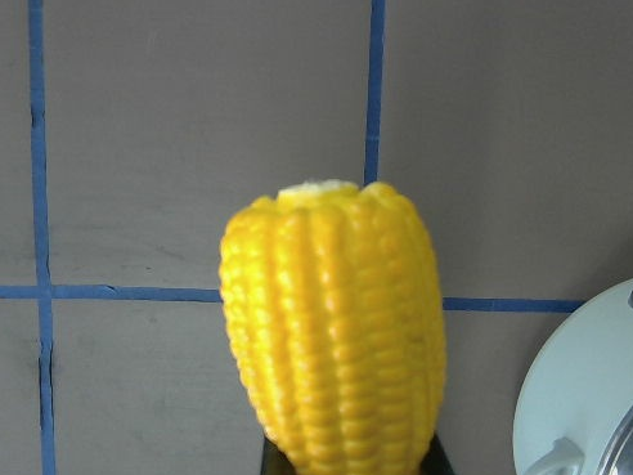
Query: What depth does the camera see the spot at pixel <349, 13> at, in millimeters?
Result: ~419 millimeters
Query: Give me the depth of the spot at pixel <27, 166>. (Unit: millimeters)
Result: ~426 millimeters
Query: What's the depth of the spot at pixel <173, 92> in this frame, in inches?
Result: ~16.6 inches
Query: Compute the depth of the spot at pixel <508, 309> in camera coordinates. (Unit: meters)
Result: ~0.453 meters
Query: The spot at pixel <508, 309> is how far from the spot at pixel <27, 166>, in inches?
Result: ~14.6 inches
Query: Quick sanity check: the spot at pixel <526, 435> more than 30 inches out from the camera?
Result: no
